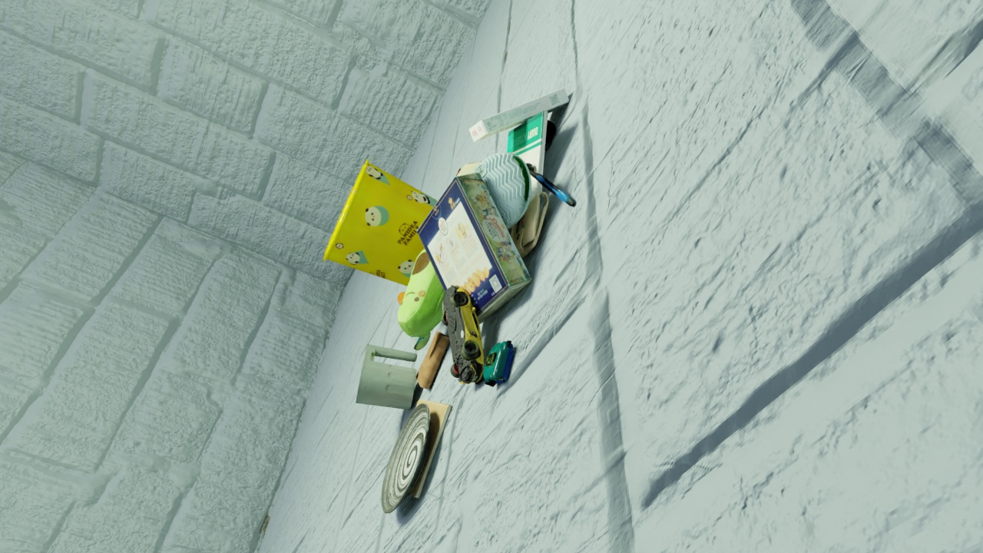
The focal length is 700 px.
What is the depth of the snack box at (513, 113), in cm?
118.4
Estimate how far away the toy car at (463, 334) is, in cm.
102.9
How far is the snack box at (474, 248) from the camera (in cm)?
104.9
